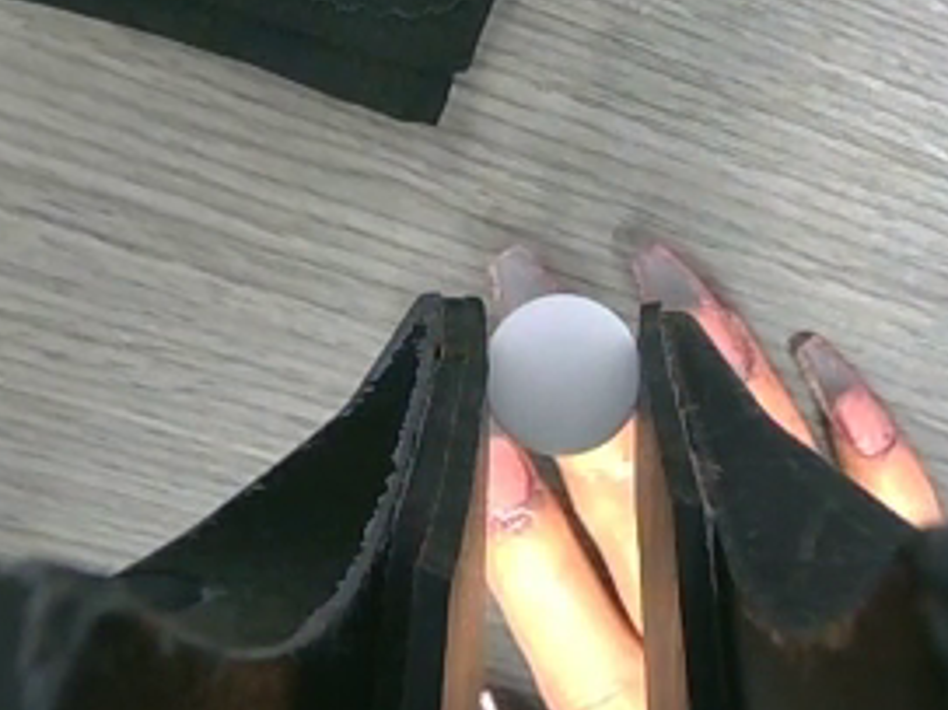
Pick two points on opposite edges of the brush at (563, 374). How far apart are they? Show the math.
Real size ≈ 1.8 cm
Endpoints: (563, 295), (563, 456)
Size in pixels = 456 − 295 = 161 px
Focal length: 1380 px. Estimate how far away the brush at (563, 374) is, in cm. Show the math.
Depth = focal length × real size ÷ size in pixels = 1380 × 1.8 ÷ 161 = 15.4 cm
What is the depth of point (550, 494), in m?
0.193
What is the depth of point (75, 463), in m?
0.201
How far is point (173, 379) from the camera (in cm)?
19.9
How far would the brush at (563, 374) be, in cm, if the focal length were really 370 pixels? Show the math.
Depth = focal length × real size ÷ size in pixels = 370 × 1.8 ÷ 161 = 4.1 cm
